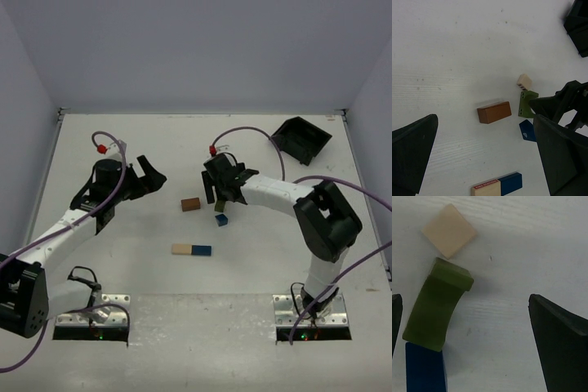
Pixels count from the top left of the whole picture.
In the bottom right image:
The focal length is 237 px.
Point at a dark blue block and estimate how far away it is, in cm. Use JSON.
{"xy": [425, 377], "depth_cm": 18.2}
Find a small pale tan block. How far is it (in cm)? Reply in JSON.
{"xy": [449, 231], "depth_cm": 17.0}
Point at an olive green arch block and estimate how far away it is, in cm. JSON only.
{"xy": [437, 305], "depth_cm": 16.6}
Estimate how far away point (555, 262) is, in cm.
19.5
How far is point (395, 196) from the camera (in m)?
0.17
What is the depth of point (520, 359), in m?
0.21
